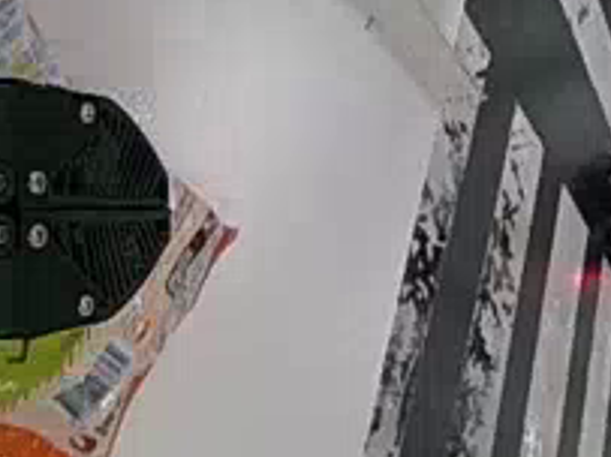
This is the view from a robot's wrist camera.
The bag at x=10, y=419 — depth? Reply in plain English.
Answer: Depth: 0.26 metres.
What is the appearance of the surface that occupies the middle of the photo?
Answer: It is a plain, smooth, white or pale grey surface.
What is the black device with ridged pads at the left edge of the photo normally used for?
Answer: It is normally used for grasping and holding objects.
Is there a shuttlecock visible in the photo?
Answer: No, there is not.
